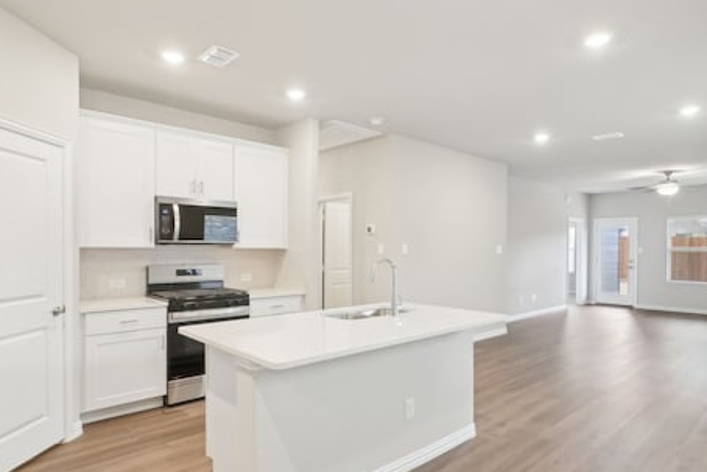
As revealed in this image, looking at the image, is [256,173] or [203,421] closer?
[203,421]

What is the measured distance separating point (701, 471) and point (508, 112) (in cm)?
321

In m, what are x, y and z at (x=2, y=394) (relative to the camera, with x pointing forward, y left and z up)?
(2.59, 2.03, -0.92)

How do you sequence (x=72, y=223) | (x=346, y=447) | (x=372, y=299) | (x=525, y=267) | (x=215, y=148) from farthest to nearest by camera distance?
(x=525, y=267)
(x=372, y=299)
(x=215, y=148)
(x=72, y=223)
(x=346, y=447)

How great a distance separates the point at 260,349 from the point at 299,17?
189cm

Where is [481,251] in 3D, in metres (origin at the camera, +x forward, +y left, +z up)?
(6.59, -1.85, -0.23)

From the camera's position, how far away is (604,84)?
3.69 m

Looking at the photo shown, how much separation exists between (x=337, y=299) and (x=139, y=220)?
3465 mm

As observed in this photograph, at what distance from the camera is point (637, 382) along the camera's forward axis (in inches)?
177

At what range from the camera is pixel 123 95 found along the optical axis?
13.2ft

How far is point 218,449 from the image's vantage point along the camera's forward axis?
251 centimetres

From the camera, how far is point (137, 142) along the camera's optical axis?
3.80 meters

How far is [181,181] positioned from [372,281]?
2430mm

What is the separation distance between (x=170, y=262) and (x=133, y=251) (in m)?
0.34

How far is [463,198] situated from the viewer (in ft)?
20.7

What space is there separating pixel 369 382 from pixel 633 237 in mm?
9596

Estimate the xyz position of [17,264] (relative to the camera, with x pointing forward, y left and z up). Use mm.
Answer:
(2728, 2013, -171)

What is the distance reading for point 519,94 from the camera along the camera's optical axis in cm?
395

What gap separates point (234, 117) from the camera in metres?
4.67

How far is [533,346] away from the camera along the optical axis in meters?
6.06

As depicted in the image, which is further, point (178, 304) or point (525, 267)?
point (525, 267)

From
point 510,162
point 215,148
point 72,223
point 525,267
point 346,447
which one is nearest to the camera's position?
point 346,447

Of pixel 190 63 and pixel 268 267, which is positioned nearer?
pixel 190 63
